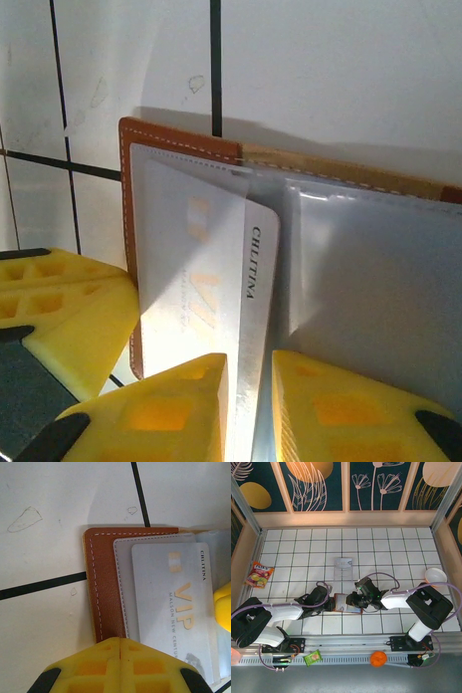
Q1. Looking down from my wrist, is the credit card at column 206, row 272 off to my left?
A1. Yes

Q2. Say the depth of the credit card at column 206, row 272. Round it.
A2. I'd say 0.11 m.

